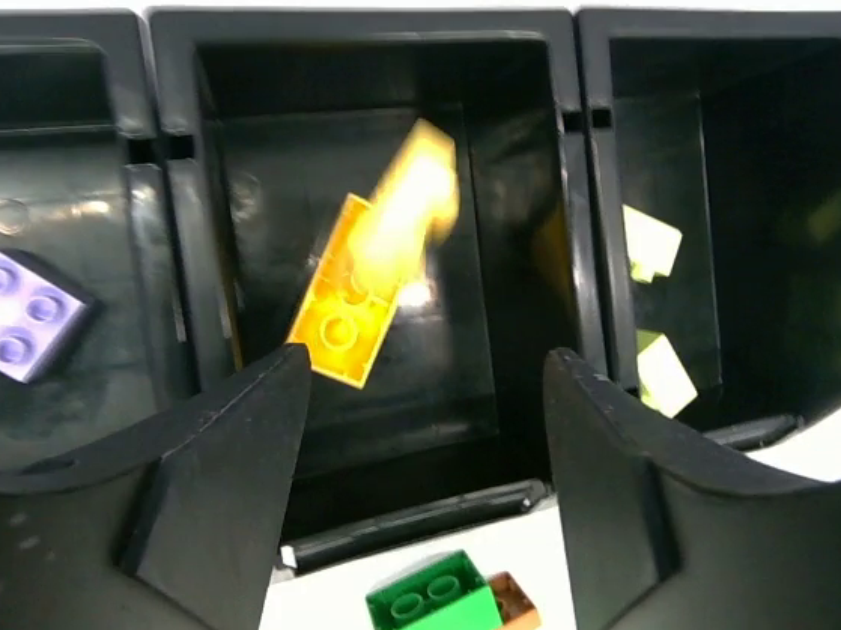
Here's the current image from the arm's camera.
Relative to my fingertips, how far to the side is the lilac brick seen at (23,316)? 129 mm to the left
how far left or right do the fingers have to go to be in line with the green brick seen at (444,605) 6 mm to the right
